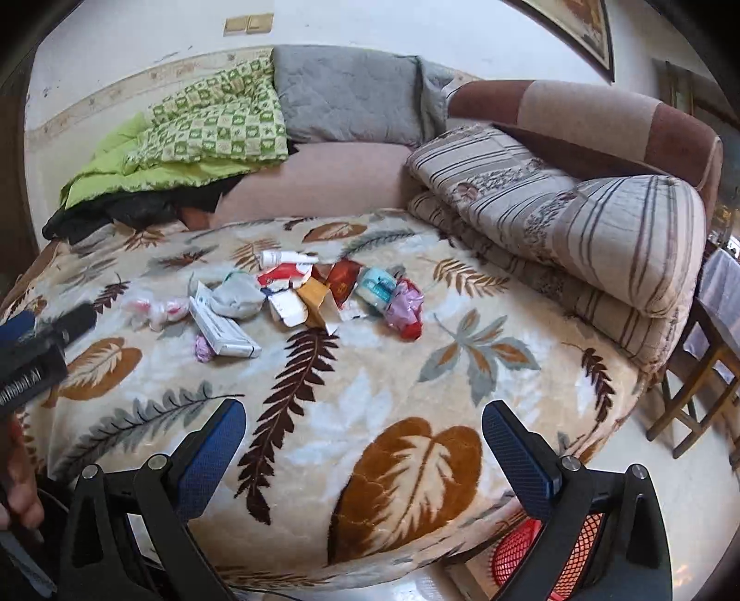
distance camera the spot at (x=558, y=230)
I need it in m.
about 0.326 meters
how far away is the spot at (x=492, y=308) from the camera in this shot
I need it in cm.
about 39.1 centimeters
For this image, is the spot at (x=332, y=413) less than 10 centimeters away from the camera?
no
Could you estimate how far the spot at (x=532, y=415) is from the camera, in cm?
about 24.7 centimeters
